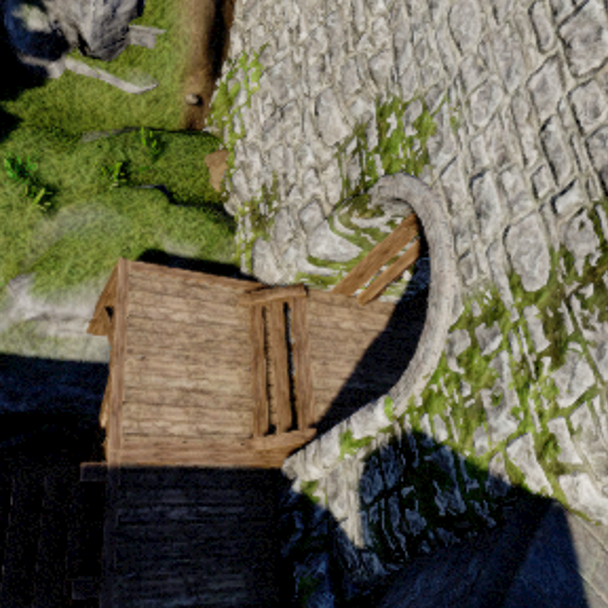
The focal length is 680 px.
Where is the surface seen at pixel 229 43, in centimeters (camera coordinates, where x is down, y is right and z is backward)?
(-516, -136, -1384)

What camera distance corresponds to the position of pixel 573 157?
6309 millimetres

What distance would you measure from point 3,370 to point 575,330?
9872 mm

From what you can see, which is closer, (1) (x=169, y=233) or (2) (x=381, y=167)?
(2) (x=381, y=167)

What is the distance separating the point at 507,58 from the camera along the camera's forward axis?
748cm

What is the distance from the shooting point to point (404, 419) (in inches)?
325

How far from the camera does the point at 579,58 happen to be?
21.1ft

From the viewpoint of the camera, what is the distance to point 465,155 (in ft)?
26.0

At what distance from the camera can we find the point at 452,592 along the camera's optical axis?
642cm

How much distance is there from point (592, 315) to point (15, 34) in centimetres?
1070

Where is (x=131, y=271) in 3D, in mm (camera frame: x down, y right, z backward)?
(-502, -2528, -11003)

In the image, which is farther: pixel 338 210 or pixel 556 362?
pixel 338 210

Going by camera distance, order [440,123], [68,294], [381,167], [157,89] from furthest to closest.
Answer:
1. [157,89]
2. [68,294]
3. [381,167]
4. [440,123]

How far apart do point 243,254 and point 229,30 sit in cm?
474

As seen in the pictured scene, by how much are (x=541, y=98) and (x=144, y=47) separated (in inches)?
339

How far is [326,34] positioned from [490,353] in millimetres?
6885

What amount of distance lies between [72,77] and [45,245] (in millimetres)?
3280

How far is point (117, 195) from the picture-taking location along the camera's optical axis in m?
12.5

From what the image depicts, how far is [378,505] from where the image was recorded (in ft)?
27.8

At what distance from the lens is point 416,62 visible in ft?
30.5

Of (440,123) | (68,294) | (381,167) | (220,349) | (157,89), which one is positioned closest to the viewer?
(440,123)

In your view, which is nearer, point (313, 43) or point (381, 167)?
point (381, 167)

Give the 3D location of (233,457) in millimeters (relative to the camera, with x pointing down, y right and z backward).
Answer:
(2248, -952, -10243)
